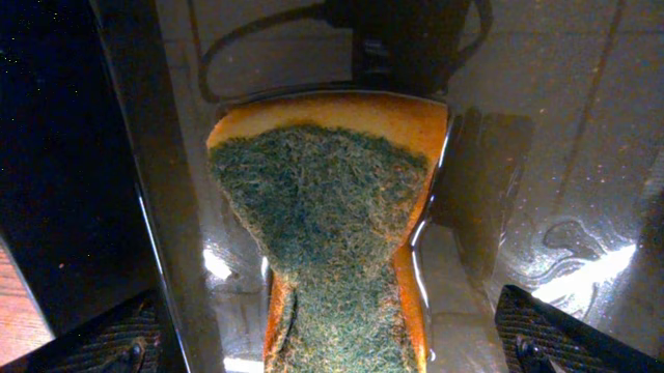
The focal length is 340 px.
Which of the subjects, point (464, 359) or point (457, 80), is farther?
point (464, 359)

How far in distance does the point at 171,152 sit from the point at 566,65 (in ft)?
0.378

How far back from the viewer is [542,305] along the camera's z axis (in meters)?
0.078

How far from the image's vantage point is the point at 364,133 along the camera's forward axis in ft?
0.256

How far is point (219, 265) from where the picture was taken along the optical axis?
129mm

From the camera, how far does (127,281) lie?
0.111m

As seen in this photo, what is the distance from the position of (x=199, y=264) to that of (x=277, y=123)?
77 millimetres

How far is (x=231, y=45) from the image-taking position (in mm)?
92

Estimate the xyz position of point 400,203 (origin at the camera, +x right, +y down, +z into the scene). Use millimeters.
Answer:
(17, 4, 83)

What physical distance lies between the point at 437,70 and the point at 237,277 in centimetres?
10.1

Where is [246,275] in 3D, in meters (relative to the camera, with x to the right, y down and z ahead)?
(-0.033, 0.034, 0.128)

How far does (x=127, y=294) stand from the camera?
11.2 centimetres

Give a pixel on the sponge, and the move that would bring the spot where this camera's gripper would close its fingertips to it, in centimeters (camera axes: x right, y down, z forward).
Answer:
(332, 228), offset (0.1, -2.3, -0.9)

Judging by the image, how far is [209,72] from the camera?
0.096 meters

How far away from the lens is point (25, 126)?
0.253 ft

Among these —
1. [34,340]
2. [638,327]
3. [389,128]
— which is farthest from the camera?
[34,340]

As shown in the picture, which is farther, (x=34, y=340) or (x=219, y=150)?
(x=34, y=340)

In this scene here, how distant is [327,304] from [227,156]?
0.160ft
